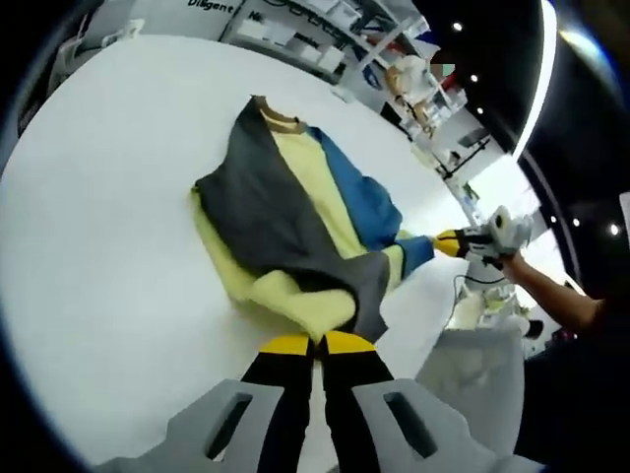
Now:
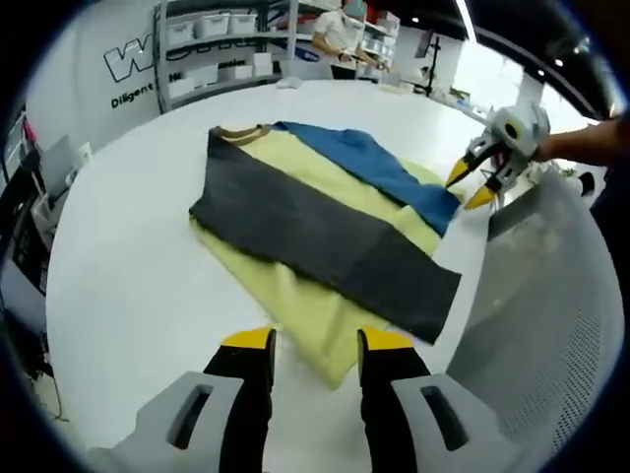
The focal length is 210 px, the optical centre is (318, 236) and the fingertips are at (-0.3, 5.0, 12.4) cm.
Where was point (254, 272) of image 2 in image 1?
[241, 285]
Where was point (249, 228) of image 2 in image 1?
[251, 237]
